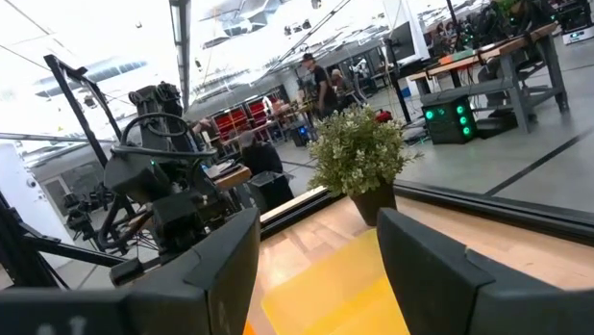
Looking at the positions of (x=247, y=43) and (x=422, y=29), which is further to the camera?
(x=247, y=43)

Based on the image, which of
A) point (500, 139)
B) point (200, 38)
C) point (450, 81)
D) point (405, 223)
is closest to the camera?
point (405, 223)

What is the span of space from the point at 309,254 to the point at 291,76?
16.275 ft

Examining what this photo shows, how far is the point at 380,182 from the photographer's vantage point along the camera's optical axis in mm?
534

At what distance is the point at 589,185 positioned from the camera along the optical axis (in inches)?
75.88

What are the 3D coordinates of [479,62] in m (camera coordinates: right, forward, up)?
(1.822, 3.096, 1.053)

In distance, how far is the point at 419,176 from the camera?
308.3 centimetres

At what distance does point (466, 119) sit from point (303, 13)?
312.3cm

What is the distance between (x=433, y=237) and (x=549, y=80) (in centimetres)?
458.7

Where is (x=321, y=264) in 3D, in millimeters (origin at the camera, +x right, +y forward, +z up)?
(33, 415, -128)

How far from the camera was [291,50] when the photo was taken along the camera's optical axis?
5168 mm

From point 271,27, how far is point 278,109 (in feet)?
4.373

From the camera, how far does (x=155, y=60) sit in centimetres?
472.3

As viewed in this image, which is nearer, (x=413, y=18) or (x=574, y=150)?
(x=574, y=150)

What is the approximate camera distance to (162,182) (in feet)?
1.380

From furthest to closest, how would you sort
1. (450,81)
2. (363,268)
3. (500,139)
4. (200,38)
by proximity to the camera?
(200,38) > (450,81) > (500,139) > (363,268)

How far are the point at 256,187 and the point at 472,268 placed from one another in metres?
2.859

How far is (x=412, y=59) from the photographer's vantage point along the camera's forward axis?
3977mm

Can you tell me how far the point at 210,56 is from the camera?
16.232 feet

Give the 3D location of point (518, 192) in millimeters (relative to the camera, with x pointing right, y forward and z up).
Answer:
(1533, 2145, -170)

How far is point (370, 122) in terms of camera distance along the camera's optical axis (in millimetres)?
542

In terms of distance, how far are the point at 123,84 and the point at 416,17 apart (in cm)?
430.6

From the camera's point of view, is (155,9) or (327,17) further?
(327,17)
